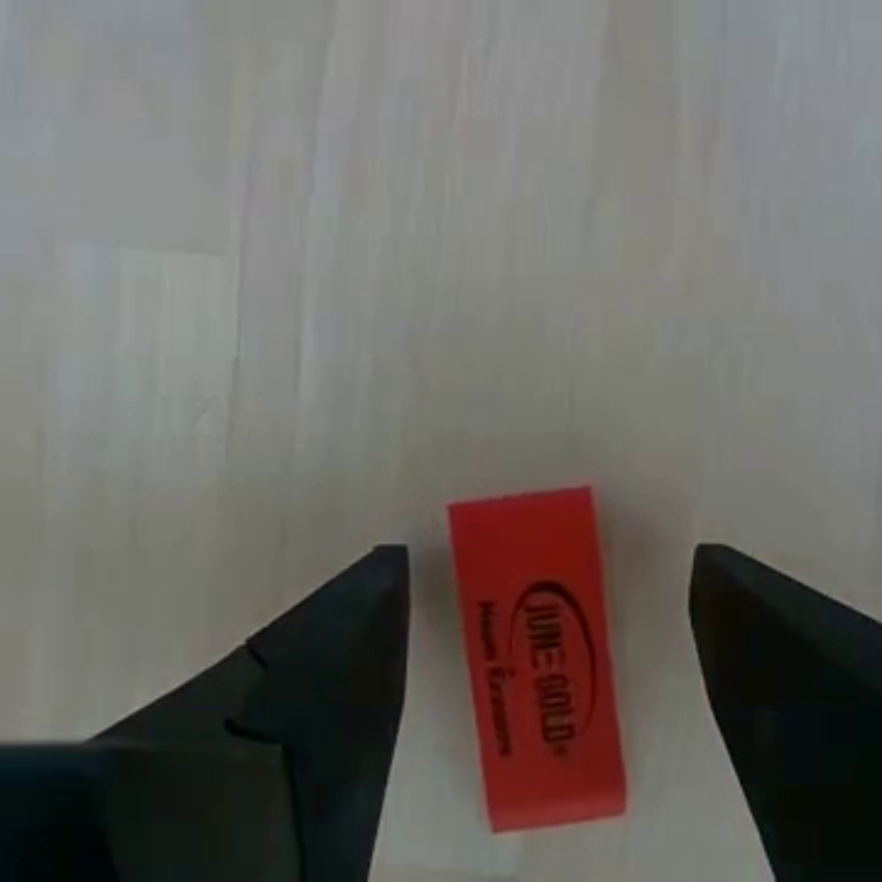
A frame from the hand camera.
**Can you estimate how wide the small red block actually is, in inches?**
0.8 inches.

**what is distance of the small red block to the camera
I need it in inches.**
4.4 inches.

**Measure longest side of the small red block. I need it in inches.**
1.9 inches.

